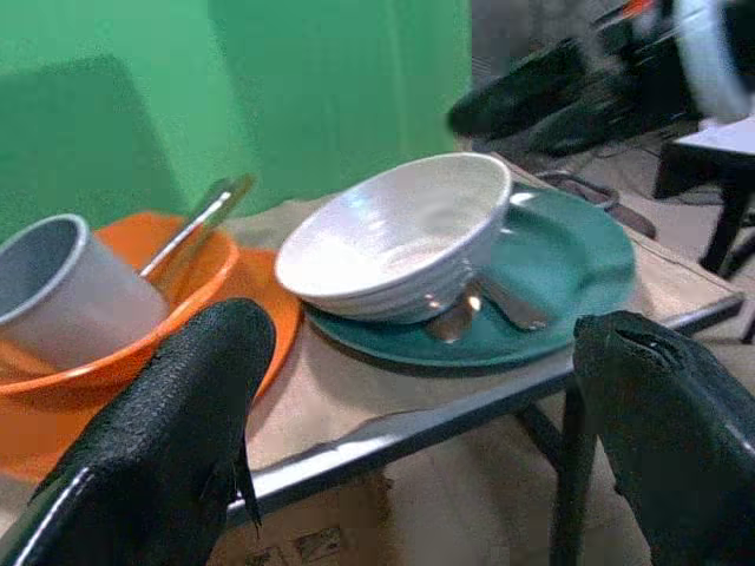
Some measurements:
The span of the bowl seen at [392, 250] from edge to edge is 0.14 m.
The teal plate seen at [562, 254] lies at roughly 0.34 m from the camera.
